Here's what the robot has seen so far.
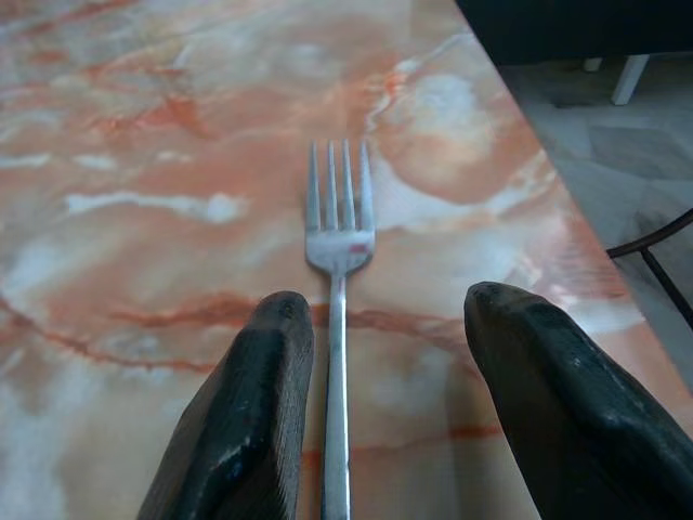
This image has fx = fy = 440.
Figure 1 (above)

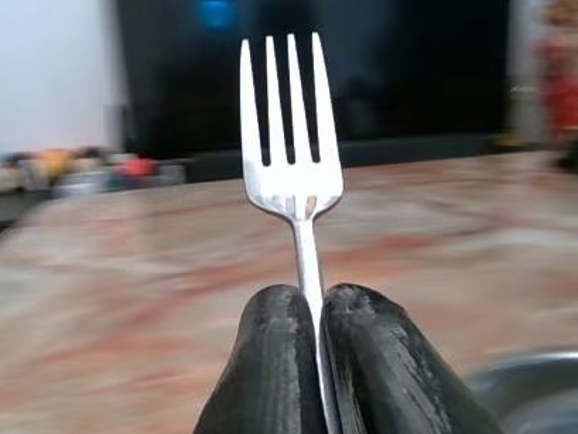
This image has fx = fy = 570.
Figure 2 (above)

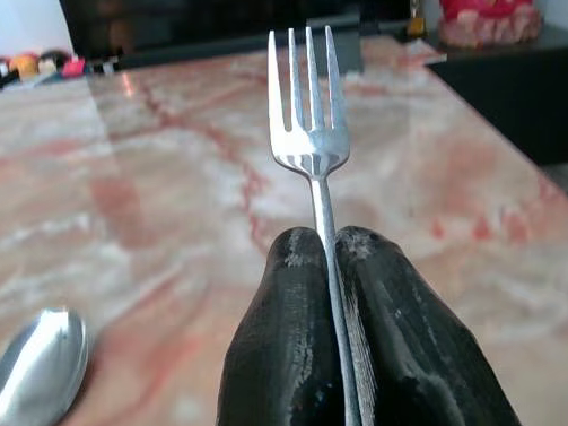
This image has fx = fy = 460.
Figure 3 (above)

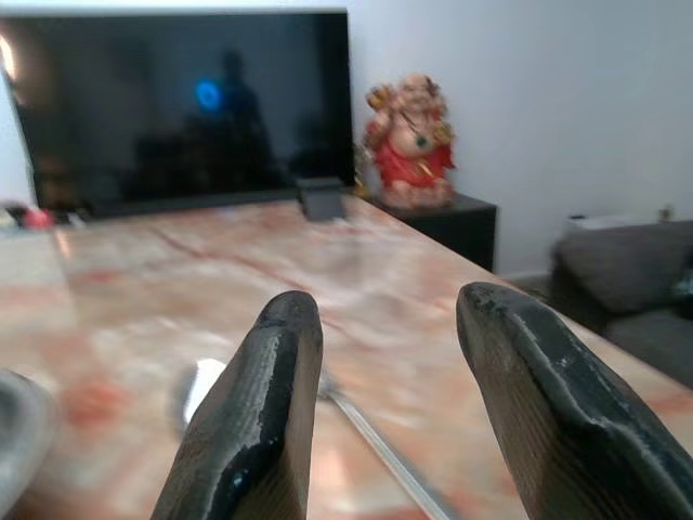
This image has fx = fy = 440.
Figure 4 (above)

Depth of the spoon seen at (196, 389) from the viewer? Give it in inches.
Approx. 9.8 in
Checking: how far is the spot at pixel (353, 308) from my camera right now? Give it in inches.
Approx. 15.3 in
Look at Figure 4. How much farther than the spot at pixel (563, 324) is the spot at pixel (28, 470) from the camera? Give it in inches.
Approx. 3.9 in
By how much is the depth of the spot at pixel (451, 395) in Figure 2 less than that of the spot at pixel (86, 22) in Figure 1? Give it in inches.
10.1 in
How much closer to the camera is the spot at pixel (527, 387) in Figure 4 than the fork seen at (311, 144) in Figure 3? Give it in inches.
2.6 in
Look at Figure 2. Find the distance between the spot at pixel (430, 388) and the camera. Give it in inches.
Approx. 2.6 in
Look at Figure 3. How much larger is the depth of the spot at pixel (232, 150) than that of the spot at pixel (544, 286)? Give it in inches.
Approx. 7.5 in
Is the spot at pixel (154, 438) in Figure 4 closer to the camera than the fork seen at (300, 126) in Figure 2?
No
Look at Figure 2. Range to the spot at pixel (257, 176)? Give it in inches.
Approx. 5.2 in
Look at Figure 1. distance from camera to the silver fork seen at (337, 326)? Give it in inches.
Approx. 4.8 in
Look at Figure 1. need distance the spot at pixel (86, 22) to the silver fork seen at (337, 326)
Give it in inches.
Approx. 13.2 in
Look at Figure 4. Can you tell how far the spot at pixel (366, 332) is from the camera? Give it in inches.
Approx. 13.7 in
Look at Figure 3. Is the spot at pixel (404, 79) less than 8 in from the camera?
No
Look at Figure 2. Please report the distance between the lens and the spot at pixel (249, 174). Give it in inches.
Approx. 5.2 in
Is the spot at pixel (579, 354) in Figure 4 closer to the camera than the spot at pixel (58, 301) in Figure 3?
Yes
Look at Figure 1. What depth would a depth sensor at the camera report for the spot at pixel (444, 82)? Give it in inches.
Approx. 8.8 in
